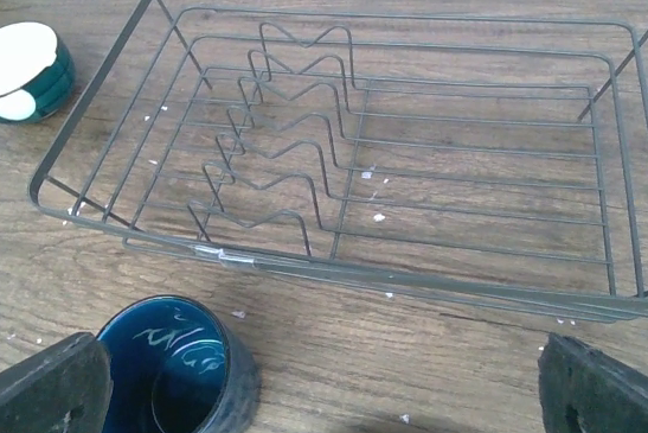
**Question:** Seen in the photo, is the rack located at (x=432, y=137) positioned left or right of the dark blue mug located at (x=185, y=377)?
**Answer:** Right

**Question:** To get the dark blue mug located at (x=185, y=377) to the rack located at (x=432, y=137), which way does it have to go in the frame: down or up?
**Answer:** Up

**Question:** If the gripper moves 3 inches straight forward, do its fingertips undershoot the position level with the dark blue mug located at (x=185, y=377)?
**Answer:** Yep

**Question:** Is 8 inches forward too short, in the sense that the gripper's fingertips would stop short of the rack located at (x=432, y=137)?
**Answer:** Yep

